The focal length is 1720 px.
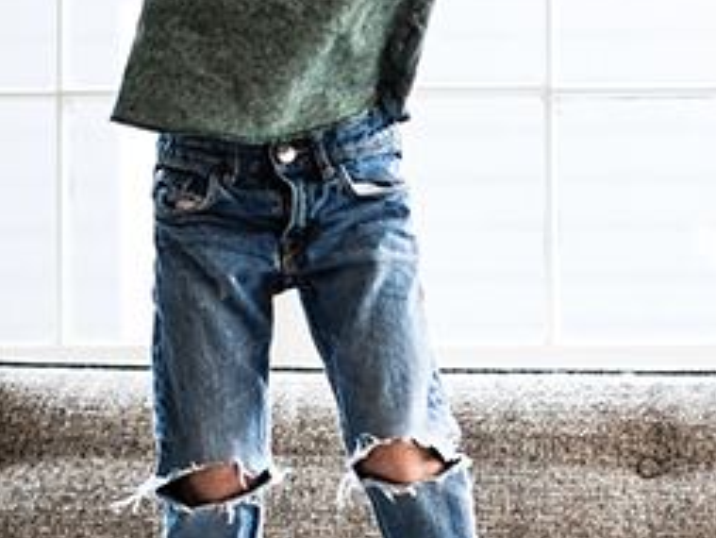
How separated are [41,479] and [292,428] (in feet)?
0.88

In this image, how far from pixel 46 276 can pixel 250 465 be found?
1142 mm

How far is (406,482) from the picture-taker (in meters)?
1.37

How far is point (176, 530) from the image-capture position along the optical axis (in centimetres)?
141

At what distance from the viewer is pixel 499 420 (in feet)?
6.10

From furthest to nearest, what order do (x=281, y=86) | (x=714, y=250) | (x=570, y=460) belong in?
1. (x=714, y=250)
2. (x=570, y=460)
3. (x=281, y=86)

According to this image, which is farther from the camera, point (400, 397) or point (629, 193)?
point (629, 193)

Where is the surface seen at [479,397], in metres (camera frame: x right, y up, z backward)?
(0.13, -0.14, -1.88)

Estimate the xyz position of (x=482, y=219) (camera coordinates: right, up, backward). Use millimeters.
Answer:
(170, 67, -2363)

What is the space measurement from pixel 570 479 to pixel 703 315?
22.7 inches

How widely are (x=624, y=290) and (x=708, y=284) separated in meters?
0.12

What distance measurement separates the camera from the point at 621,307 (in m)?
2.34

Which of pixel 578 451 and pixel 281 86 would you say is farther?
pixel 578 451

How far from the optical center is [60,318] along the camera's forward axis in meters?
2.47

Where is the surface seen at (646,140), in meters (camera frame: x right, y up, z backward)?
(0.39, 0.17, -2.32)

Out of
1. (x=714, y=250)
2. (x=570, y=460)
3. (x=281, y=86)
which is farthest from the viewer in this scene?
(x=714, y=250)

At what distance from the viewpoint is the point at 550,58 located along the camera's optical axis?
2.32 m

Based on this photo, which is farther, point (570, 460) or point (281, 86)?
point (570, 460)

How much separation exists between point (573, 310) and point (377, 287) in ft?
3.35

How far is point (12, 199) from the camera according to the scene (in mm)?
2487

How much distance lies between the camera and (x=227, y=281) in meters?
1.37

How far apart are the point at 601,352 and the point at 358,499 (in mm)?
583

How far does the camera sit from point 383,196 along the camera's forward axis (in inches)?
54.6
